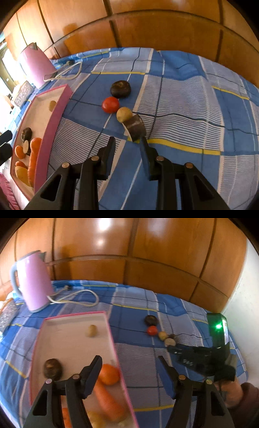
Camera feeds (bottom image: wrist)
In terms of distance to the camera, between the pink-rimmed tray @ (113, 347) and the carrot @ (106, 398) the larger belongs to the pink-rimmed tray.
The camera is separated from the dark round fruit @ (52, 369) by 13.7 centimeters.
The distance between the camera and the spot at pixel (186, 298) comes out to 48.7 centimeters.
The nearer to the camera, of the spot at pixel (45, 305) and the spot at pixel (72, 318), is the spot at pixel (72, 318).
